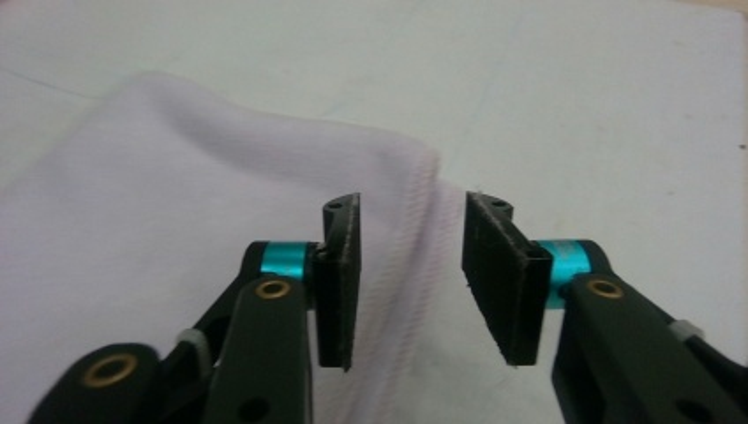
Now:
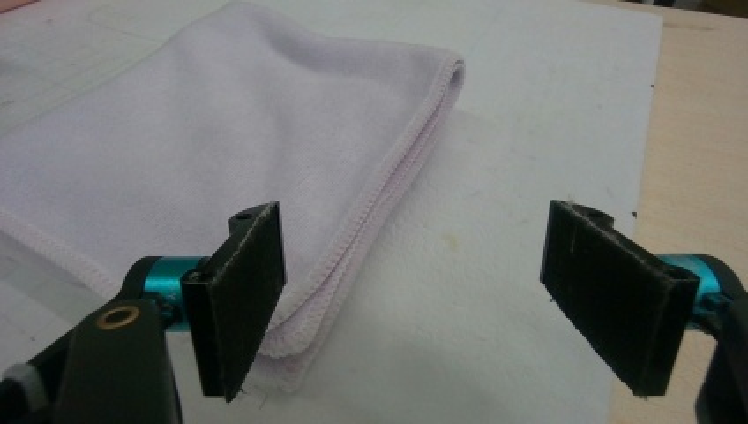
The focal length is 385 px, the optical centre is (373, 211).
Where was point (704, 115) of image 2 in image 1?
out of view
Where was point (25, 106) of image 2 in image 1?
out of view
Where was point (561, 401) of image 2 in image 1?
out of view
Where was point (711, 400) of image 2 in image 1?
on the gripper
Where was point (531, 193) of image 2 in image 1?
hidden
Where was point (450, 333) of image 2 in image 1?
out of view
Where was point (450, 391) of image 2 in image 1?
out of view
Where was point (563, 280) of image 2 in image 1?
on the gripper
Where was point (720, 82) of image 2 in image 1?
out of view
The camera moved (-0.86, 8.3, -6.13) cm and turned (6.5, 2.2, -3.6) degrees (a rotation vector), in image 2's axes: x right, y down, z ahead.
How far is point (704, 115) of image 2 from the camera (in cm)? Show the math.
Same point in image 1: out of view, so can't triangulate
Depth by eye: about 23.8 cm
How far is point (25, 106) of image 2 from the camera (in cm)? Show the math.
Same point in image 1: out of view, so can't triangulate
Depth by eye: about 25.7 cm
